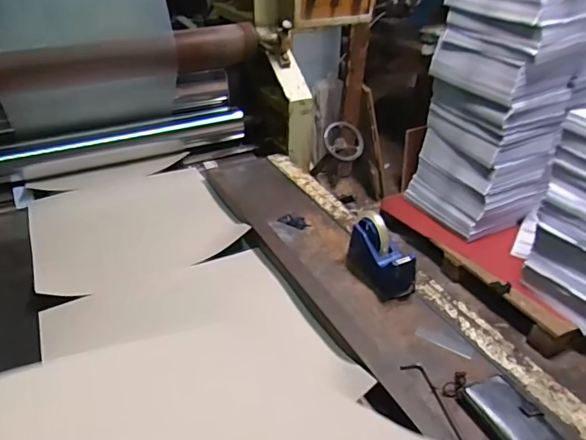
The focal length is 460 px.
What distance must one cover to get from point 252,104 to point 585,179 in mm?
1204

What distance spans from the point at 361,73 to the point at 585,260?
53.84 inches

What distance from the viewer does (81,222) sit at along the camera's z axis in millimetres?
1097

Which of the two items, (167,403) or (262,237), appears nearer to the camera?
(167,403)

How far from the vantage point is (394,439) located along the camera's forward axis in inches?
20.94

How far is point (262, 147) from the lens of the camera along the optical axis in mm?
1570

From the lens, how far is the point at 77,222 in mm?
1098

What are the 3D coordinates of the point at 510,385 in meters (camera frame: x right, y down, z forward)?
(0.330, 0.253, 0.710)

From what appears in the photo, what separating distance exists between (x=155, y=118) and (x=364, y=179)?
1.657 m

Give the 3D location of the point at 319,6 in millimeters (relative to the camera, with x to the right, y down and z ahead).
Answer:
(77, -635, 1406)

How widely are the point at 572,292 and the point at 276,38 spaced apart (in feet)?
4.771

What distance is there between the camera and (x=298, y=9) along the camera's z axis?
4.499 feet

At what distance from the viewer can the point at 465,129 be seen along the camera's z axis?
7.106 feet

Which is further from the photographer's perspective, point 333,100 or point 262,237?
point 333,100

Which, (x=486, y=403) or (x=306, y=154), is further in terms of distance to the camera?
(x=306, y=154)

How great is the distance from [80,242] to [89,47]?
0.494 meters

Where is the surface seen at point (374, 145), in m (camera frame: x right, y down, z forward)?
(0.464, -0.421, 2.675)

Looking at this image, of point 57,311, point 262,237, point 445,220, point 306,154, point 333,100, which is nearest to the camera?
point 57,311

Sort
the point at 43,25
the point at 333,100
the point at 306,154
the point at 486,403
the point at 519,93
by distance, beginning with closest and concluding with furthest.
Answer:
the point at 486,403 → the point at 43,25 → the point at 306,154 → the point at 519,93 → the point at 333,100

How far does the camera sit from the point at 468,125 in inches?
84.45

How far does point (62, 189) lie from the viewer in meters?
1.243

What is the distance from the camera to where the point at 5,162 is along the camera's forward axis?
124.3cm

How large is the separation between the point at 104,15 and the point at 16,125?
1.198ft
